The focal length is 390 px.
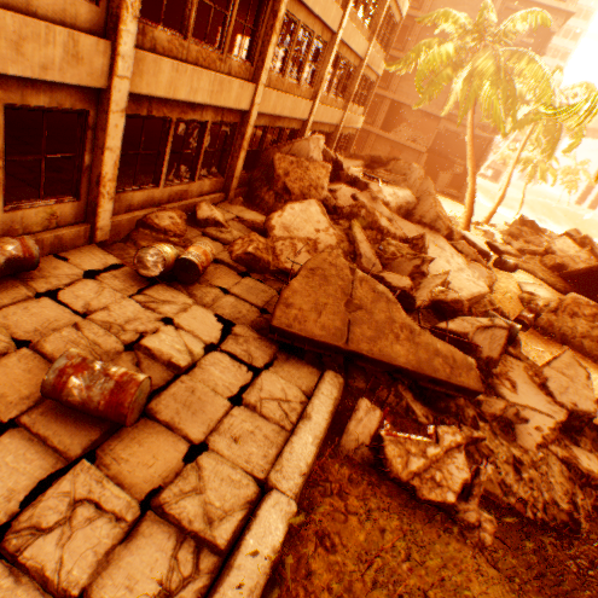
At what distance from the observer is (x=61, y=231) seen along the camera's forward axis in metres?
6.53

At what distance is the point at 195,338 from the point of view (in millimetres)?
6003

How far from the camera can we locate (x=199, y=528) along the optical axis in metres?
3.64

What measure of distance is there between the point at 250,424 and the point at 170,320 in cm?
222

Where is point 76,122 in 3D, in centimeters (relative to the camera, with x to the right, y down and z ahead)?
(-742, -590, 1241)

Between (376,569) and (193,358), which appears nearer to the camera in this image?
(376,569)

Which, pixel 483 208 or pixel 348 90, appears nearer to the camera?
pixel 348 90

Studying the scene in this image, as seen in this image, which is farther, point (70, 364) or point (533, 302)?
point (533, 302)

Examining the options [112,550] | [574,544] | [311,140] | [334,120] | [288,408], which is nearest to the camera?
[112,550]

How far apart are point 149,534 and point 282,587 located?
1336 mm

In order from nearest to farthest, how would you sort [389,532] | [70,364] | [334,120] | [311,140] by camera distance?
[70,364]
[389,532]
[311,140]
[334,120]

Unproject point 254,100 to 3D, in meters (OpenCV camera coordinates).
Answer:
(-1.22, -5.37, 10.15)

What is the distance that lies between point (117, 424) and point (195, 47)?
715 centimetres

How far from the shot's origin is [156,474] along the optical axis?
4.02m

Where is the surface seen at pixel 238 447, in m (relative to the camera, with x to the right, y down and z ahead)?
(-0.71, 1.72, 4.59)

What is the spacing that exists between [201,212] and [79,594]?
26.0 feet

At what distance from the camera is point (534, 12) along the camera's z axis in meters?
17.0

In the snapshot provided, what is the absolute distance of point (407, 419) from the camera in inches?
252

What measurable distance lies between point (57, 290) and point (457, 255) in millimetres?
12302

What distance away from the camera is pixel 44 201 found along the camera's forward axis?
6119mm

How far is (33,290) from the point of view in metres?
5.60

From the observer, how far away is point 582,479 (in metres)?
7.38

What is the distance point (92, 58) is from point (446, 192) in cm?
3458
